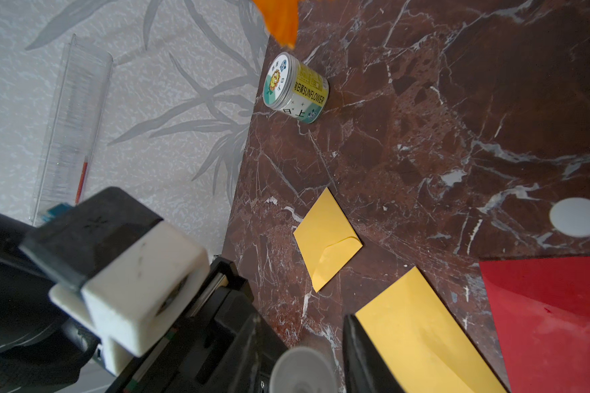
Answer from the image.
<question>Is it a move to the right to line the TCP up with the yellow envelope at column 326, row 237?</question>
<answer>Yes</answer>
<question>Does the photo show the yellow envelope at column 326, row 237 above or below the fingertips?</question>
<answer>The yellow envelope at column 326, row 237 appears above the fingertips in the photo.</answer>
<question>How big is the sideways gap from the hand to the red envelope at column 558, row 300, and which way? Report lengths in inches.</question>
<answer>From here, 7.1 in to the right.</answer>
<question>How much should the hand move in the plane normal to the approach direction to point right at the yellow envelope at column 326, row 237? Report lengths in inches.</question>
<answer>The gripper should go 1.5 in to the right and 4.8 in down.</answer>
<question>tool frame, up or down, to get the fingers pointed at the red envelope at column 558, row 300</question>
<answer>In the gripper frame, the vertical direction toward the red envelope at column 558, row 300 is down.</answer>
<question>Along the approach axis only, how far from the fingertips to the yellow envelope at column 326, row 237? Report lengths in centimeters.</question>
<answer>Looks like 22.0 cm.</answer>
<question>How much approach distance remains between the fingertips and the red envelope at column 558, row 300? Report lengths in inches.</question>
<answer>Roughly 1.9 in.</answer>
